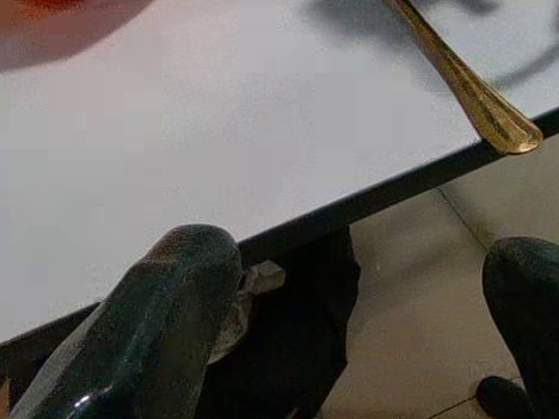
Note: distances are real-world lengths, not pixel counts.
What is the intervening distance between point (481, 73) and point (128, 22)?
0.621ft

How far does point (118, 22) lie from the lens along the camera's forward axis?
0.898 feet

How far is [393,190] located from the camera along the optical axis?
0.595 feet

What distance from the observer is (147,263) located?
0.262ft

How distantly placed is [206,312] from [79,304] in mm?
100

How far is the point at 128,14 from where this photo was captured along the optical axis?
0.276 meters

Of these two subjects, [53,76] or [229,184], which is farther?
[53,76]

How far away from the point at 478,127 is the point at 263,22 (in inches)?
4.91

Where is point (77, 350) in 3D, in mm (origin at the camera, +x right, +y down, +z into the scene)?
(-25, 18, 63)

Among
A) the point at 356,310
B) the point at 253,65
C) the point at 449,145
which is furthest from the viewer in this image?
the point at 356,310

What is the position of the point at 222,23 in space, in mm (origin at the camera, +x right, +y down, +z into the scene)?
(-29, -97, 255)

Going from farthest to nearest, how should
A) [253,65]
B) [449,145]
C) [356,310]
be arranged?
[356,310]
[253,65]
[449,145]

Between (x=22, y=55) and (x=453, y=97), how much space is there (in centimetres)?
22.6

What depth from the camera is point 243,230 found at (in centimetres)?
17.4

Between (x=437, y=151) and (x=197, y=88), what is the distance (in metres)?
0.113

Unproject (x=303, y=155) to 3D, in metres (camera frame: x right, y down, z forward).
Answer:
(0.010, -0.021, 0.189)

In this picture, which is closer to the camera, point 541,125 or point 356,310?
point 541,125

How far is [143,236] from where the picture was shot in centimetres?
18.0

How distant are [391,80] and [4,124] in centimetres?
18.0

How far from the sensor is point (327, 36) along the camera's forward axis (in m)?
0.231

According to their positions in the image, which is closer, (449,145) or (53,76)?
(449,145)

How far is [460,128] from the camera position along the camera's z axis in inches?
7.17

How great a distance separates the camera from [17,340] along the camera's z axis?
0.168 meters
